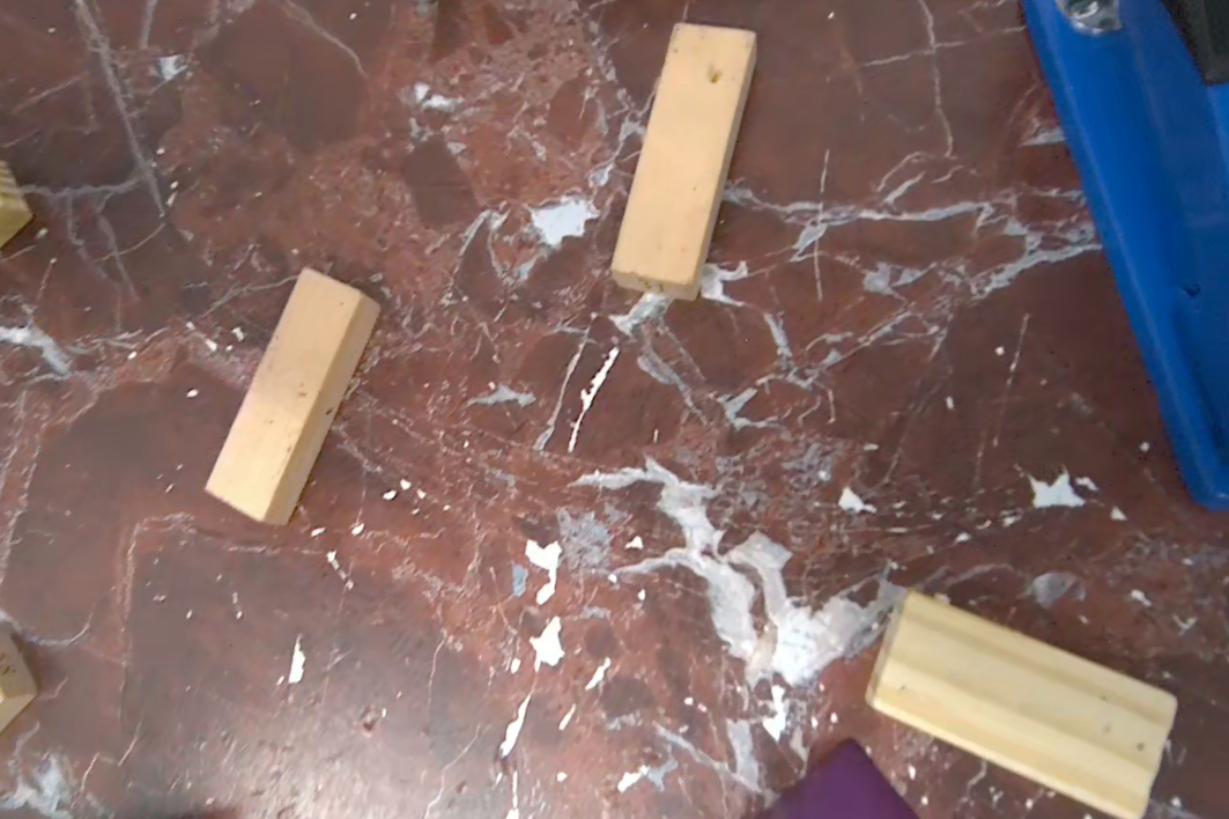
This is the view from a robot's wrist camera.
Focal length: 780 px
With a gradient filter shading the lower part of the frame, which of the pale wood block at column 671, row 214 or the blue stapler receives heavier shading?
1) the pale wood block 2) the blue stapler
1
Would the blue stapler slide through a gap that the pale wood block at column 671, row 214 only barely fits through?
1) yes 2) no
2
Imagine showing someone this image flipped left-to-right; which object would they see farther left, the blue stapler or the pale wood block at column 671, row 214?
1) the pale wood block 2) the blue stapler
2
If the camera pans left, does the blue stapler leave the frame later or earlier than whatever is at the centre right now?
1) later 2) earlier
2
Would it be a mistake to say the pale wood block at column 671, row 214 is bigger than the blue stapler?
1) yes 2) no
1
